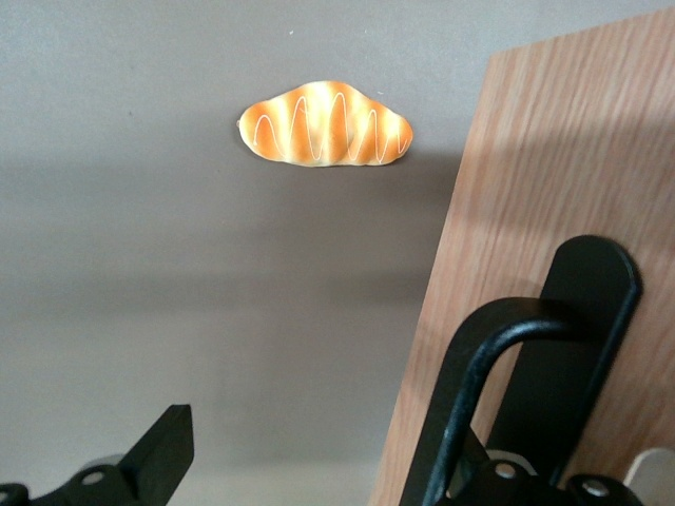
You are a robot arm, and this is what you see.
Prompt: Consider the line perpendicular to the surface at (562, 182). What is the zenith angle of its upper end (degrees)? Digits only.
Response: 83

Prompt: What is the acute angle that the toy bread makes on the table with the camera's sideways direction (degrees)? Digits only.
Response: 2

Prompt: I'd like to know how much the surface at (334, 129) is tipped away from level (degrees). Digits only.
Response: 6

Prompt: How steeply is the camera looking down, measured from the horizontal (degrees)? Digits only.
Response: 69

